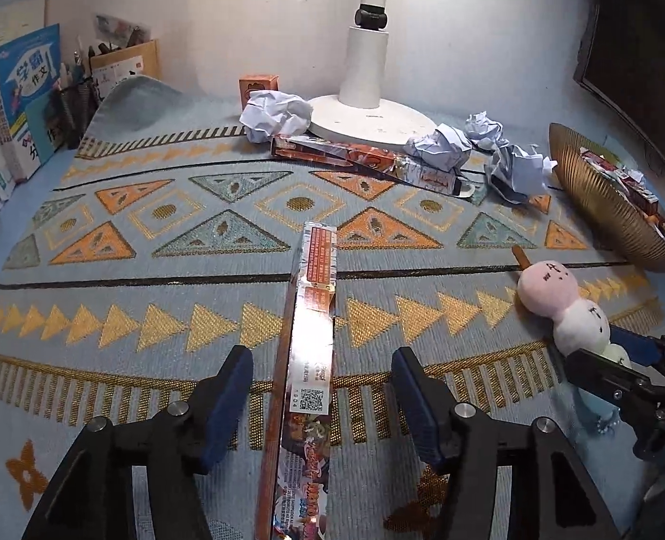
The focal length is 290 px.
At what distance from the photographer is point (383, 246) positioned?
0.181m

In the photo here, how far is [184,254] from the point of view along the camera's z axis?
6.32 inches

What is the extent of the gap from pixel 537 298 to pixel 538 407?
0.063 m

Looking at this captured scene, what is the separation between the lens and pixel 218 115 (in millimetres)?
309

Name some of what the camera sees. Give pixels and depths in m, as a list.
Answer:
- counter (133, 254): 0.156 m
- long shiny box (307, 383): 0.110 m

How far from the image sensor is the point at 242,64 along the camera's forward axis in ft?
1.034

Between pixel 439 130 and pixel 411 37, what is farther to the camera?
pixel 411 37

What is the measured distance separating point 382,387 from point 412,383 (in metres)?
0.034

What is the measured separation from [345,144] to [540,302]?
7.48 inches

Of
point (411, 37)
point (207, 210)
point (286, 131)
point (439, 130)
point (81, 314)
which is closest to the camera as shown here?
point (81, 314)

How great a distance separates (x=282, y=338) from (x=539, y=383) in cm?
14.4

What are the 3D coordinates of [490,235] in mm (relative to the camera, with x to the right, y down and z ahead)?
(123, -28, 204)

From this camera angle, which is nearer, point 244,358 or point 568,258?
point 244,358

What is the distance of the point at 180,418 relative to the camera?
6.6 cm

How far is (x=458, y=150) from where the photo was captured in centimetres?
20.6

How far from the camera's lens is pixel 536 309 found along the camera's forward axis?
0.143m

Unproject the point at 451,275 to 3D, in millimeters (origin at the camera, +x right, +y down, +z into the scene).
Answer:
(74, 3, 171)

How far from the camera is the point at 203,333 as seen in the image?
0.129 meters
